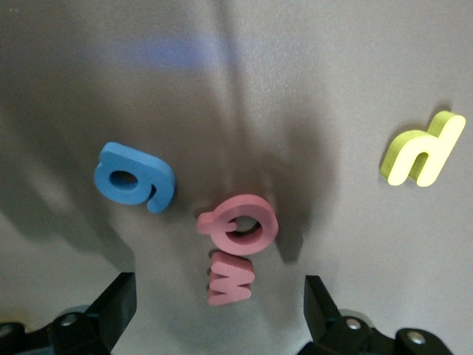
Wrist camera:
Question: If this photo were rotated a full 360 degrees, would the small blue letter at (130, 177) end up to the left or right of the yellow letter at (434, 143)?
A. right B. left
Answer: B

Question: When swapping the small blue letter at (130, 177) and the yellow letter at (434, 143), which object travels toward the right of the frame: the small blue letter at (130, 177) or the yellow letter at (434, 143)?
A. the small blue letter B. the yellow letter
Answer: A

